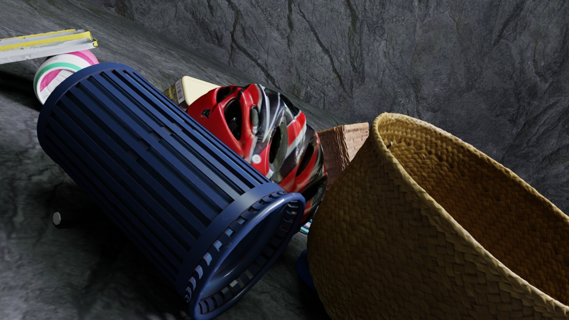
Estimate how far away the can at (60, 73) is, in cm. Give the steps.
Opposite edges: (35, 94), (92, 52)
Physical size ≈ 11.7 cm
Apparent size = sqrt((92 - 35)^2 + (94 - 52)^2) = 71 px
Focal length ≈ 410 px
Depth = focal length * physical size / apparent size = 410 * 11.7 / 71 = 67.6 cm
